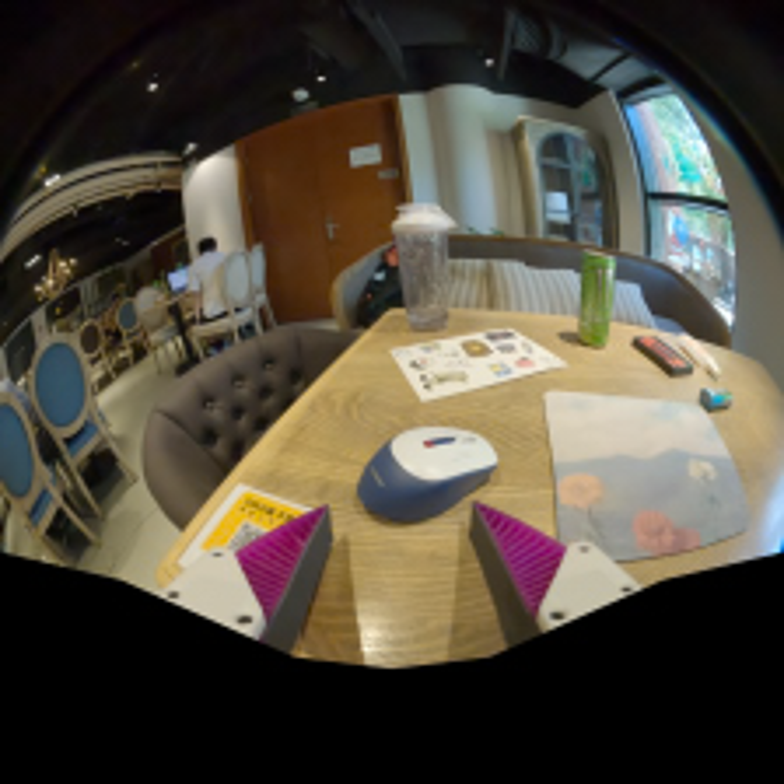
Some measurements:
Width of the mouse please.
6 cm

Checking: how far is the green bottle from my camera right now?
37 cm

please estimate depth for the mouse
21 cm

